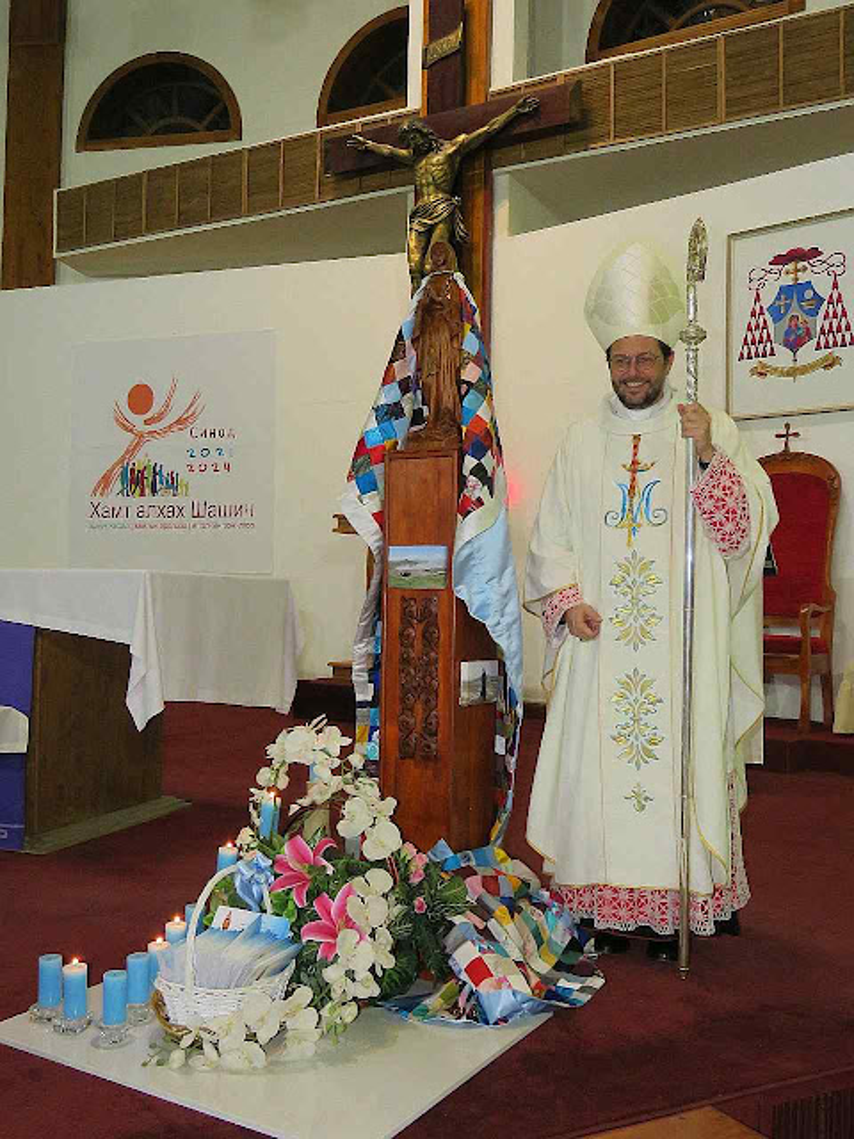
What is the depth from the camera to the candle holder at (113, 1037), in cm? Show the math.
Opposite edges: (93, 1038), (130, 1038)
Physical size parallel to the image plane ≈ 6.8 cm
Apparent size = 130 − 93 = 37 px
Focal length ≈ 1240 px
Depth = focal length × physical size ÷ apparent size = 1240 × 6.8 ÷ 37 = 227.9 cm
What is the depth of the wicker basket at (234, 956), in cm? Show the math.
Opposite edges: (157, 1018), (295, 952)
Physical size parallel to the image plane ≈ 27.7 cm
Apparent size = √((295 − 157)² + (1018 − 952)²) = 153 px
Depth = focal length × physical size ÷ apparent size = 1240 × 27.7 ÷ 153 = 224.5 cm
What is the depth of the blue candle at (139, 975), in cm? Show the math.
Opposite edges: (138, 952), (140, 1005)
Physical size parallel to the image plane ≈ 10.5 cm
Apparent size = √((140 − 138)² + (1005 − 952)²) = 53 px
Depth = focal length × physical size ÷ apparent size = 1240 × 10.5 ÷ 53 = 245.7 cm
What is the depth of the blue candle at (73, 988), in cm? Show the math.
Opposite edges: (75, 960), (75, 1023)
Physical size parallel to the image plane ≈ 11.8 cm
Apparent size = 1023 − 960 = 63 px
Depth = focal length × physical size ÷ apparent size = 1240 × 11.8 ÷ 63 = 232.3 cm
